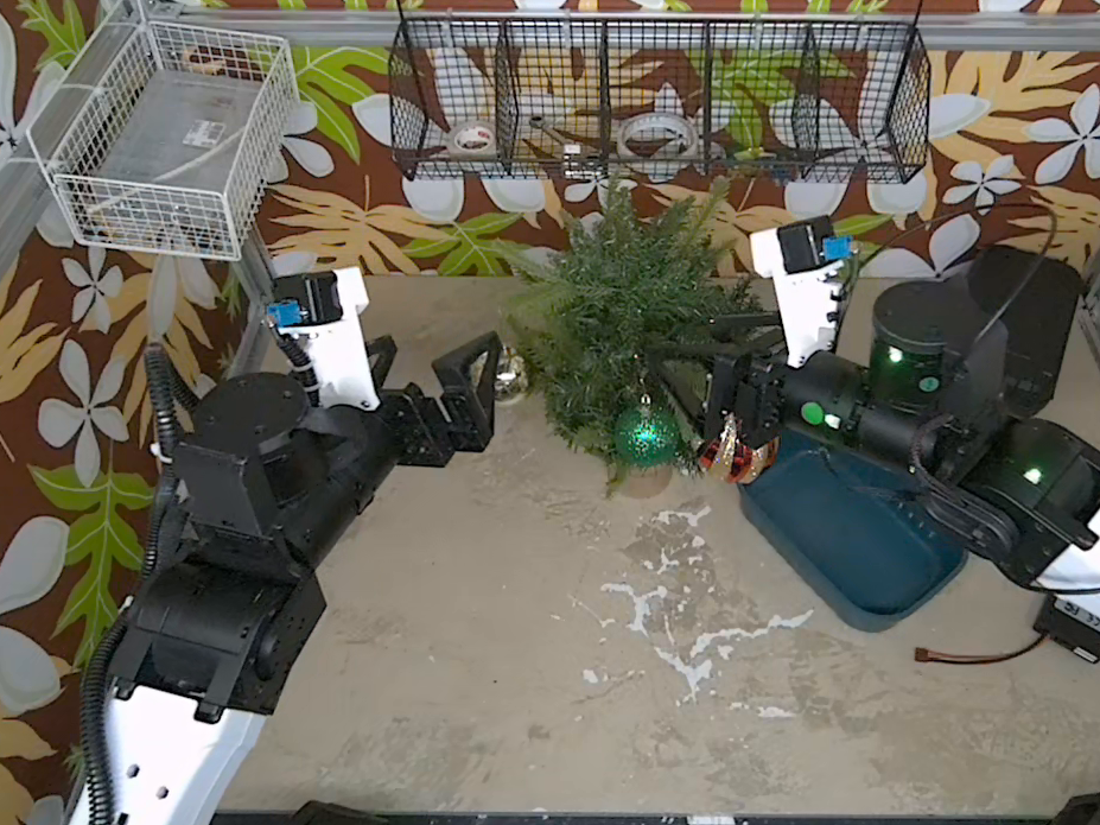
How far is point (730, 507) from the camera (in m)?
1.003
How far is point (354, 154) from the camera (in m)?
1.103
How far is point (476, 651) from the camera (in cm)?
90.4
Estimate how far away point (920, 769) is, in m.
0.839
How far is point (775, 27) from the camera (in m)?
0.936
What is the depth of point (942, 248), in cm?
122.7
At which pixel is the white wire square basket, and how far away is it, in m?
(171, 137), 0.875 m
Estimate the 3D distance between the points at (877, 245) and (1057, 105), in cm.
27.5
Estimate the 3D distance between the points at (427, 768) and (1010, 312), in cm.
89.6
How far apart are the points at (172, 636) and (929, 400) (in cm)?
42.2
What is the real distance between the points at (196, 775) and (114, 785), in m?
0.037
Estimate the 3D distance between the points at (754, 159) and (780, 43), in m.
0.126
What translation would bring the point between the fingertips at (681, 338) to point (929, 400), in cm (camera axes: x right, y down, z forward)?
13.2, 4.1, -15.3
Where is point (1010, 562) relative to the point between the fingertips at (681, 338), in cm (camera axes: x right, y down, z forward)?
17.9, 13.2, -15.0
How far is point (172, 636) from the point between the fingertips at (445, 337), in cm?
27.5
